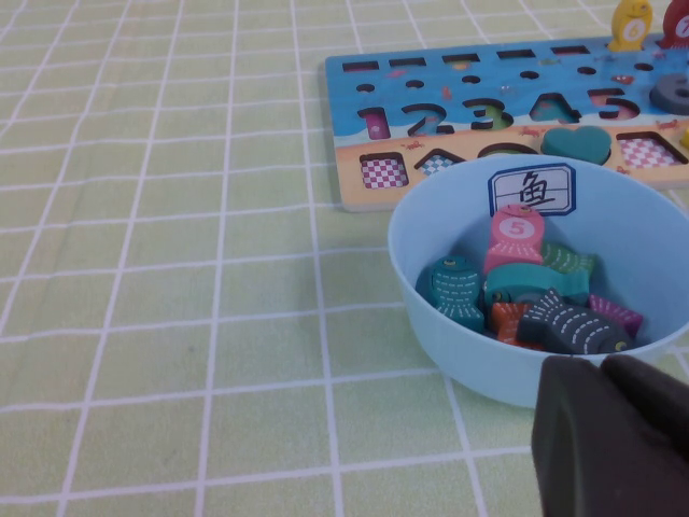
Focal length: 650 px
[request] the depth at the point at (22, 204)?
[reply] 0.427 meters
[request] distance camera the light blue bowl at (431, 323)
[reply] 0.263 meters
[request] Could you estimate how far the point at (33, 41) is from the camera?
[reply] 0.624 meters
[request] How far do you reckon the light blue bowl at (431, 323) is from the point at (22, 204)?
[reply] 0.301 meters
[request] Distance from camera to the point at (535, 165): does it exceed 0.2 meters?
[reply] yes
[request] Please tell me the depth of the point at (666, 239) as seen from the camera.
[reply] 0.292 meters
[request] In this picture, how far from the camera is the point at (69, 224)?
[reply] 0.407 meters
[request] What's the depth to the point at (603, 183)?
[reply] 0.321 meters
